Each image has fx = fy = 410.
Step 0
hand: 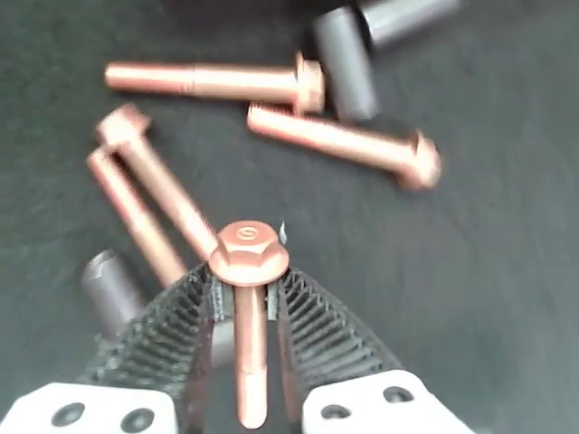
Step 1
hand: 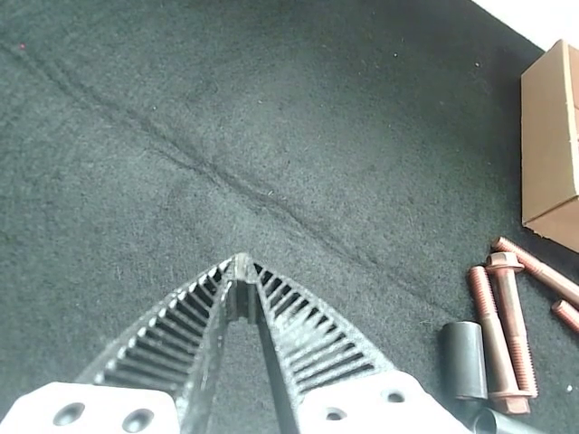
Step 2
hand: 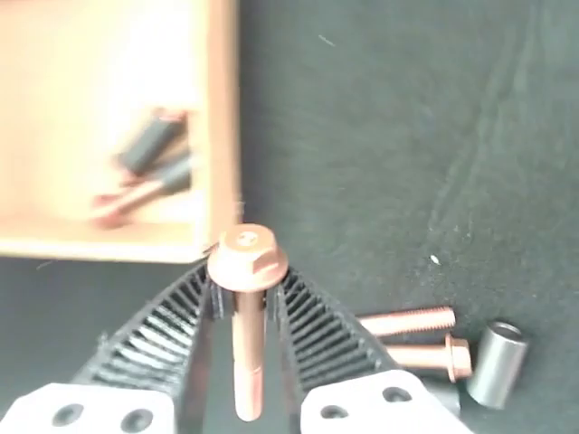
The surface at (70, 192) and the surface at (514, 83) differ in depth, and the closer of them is the surface at (514, 83).
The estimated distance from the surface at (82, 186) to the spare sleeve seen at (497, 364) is 0.248 m.
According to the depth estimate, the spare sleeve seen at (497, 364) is 0.193 m from the camera.
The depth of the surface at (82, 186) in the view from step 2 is 0.251 m.
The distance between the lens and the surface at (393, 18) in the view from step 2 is 0.180 m.
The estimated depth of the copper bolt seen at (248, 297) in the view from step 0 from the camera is 0.119 m.
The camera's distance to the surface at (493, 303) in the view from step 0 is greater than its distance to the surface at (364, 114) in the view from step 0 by 0.038 m.
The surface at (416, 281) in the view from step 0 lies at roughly 0.187 m from the camera.
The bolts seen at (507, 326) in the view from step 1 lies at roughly 0.211 m from the camera.
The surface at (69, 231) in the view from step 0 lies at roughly 0.161 m from the camera.
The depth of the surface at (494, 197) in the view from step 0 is 0.177 m.
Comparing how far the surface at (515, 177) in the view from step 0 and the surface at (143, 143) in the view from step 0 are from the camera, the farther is the surface at (515, 177) in the view from step 0.
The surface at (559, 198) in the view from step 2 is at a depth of 0.175 m.
